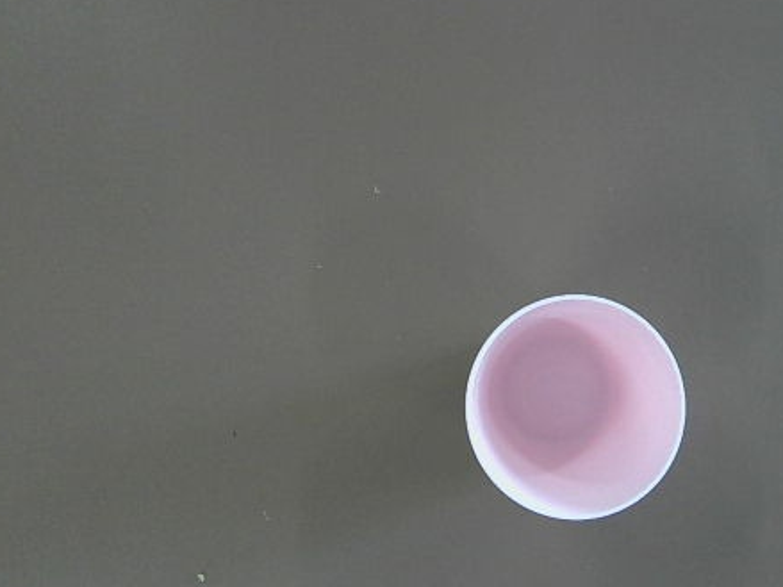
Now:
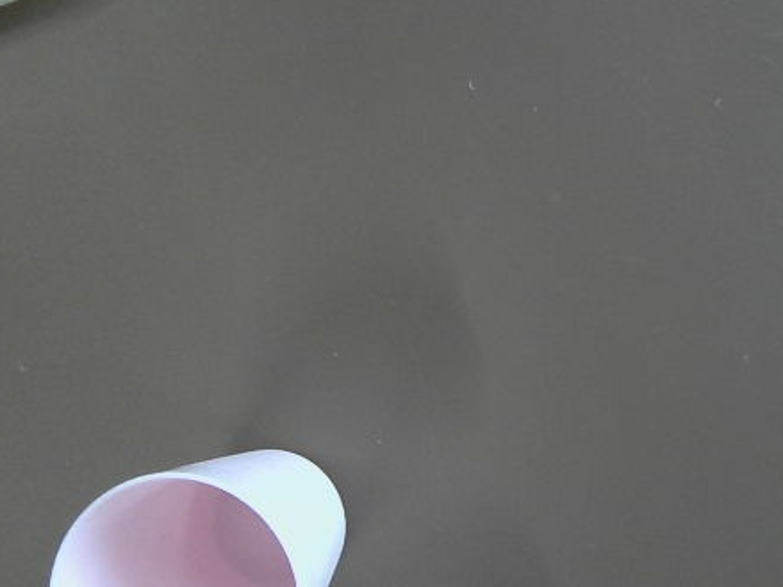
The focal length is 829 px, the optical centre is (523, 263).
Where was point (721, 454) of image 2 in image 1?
out of view
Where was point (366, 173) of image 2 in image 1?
[718, 134]
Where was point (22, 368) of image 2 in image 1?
[379, 191]
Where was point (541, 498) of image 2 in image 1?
[777, 441]
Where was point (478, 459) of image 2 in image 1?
[737, 393]
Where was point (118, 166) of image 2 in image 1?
[518, 56]
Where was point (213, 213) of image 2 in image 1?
[584, 121]
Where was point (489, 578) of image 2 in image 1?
[715, 494]
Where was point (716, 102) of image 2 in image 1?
out of view
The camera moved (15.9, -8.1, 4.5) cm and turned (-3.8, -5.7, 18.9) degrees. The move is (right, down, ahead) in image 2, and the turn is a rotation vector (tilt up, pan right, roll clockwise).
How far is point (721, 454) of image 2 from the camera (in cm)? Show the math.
Same point in image 1: out of view, so can't triangulate
Estimated depth ≈ 31.4 cm
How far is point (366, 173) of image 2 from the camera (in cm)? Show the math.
Same point in image 1: (718, 134)
Lens distortion: small
Without the rotation = (718, 134) rotated by (3.8, 5.7, -18.9) degrees = (745, 1)
Disparity in x = 745 - 366 = 379 px
Pixels from centre = 745 - 523 = 222 px
Depth = (focal length · move right - pixels from centre · move ahead) / disparity = (829 · 15.9 - 222 · 4.5) / 379 = (13181.1 - 999) / 379 = 12182.1 / 379 = 32.1 cm
